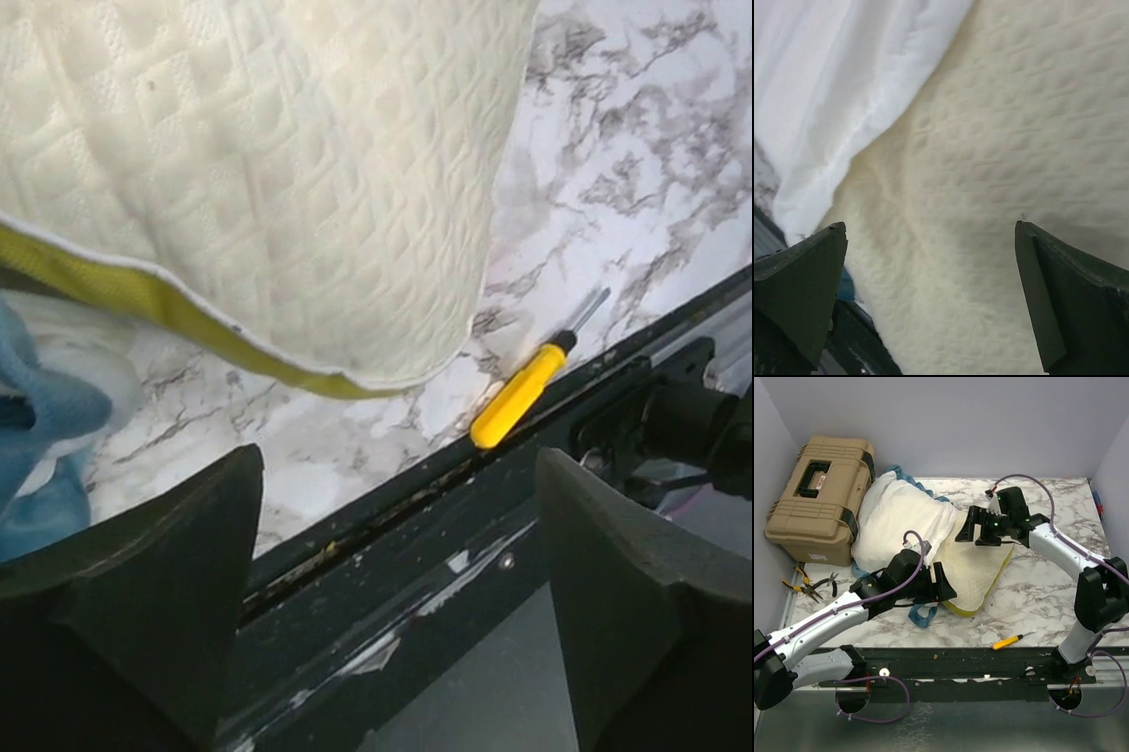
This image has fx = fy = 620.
### Is the camera closer to the pillow at (281, 172) than to the black rail at (438, 518)?
yes

### Tell me the distance between the pillow at (281, 172) and the black rail at (438, 518). [centimeters] Digits only.
26.2

### How distant is the surface at (550, 187) from the surface at (527, 575) in centimeters? Digits only.
26.8

### Work out how far the surface at (550, 187) is from the camera's viewpoint. [centimeters] Digits only.
37.4

